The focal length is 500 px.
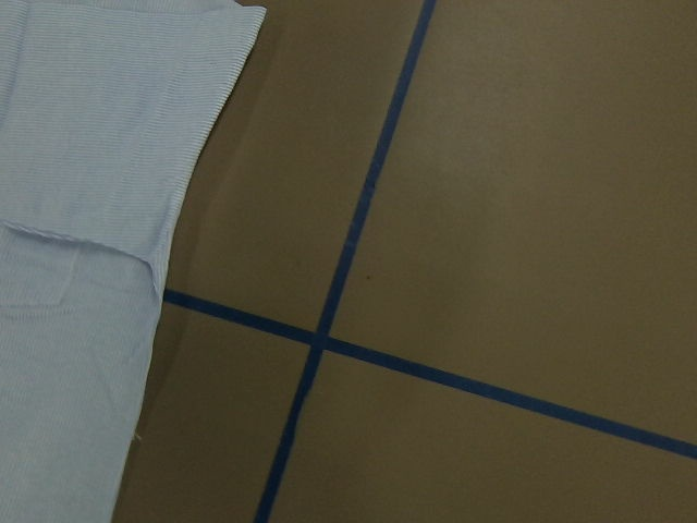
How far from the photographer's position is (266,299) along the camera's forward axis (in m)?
0.383

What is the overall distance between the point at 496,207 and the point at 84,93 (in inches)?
13.48

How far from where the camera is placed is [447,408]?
0.374 metres

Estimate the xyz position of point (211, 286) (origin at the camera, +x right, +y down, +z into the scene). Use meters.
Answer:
(-0.105, 0.020, 0.384)

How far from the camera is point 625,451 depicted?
372 millimetres

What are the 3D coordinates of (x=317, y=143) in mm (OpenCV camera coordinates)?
(-26, -93, 404)

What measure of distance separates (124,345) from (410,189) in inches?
9.72

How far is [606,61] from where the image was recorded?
420mm

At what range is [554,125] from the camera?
410mm

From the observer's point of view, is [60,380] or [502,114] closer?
[60,380]

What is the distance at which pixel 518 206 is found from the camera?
399 millimetres

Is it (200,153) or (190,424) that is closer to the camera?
(190,424)

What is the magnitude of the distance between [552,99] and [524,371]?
0.221 meters

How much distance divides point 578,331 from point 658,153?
16.2 centimetres

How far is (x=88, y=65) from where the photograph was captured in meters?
0.409

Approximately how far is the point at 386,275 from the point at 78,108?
279mm

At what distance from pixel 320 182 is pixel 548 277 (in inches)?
7.57

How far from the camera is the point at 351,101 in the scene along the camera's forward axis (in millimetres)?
410

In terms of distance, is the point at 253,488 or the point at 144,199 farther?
the point at 144,199

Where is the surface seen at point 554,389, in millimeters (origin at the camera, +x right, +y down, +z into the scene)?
(154, 97, 378)

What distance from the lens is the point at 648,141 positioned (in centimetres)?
41.0
